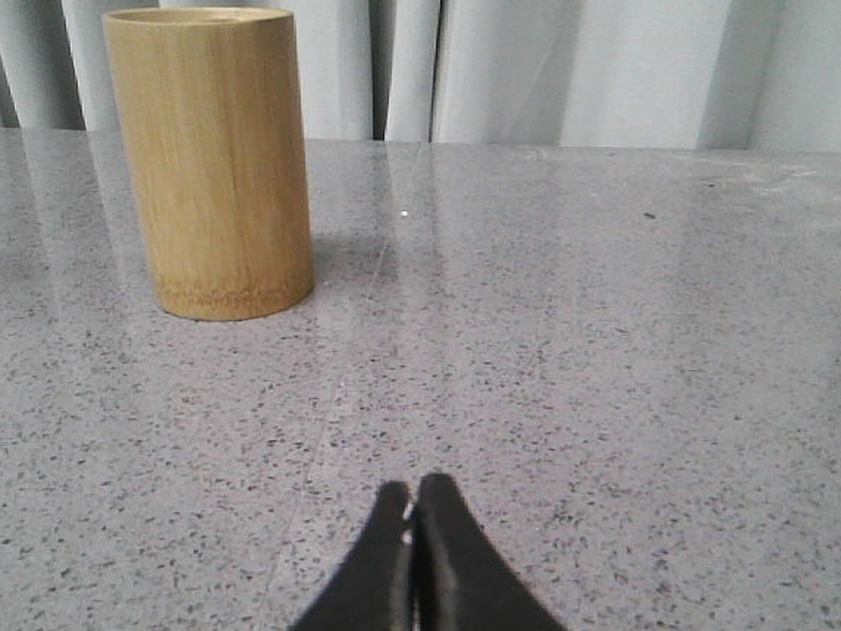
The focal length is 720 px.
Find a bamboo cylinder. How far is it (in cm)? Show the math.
Location: (210, 163)
Edge pixels: (129, 169), (304, 153)
Apparent size = √((304 - 129)² + (169 - 153)²) = 176 px
Physical size ≈ 7.5 cm
Distance from the camera = focal length × physical size / apparent size = 720 × 7.5 / 176 = 30.7 cm
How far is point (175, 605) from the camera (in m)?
0.192
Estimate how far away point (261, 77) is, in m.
0.292
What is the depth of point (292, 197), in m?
0.327
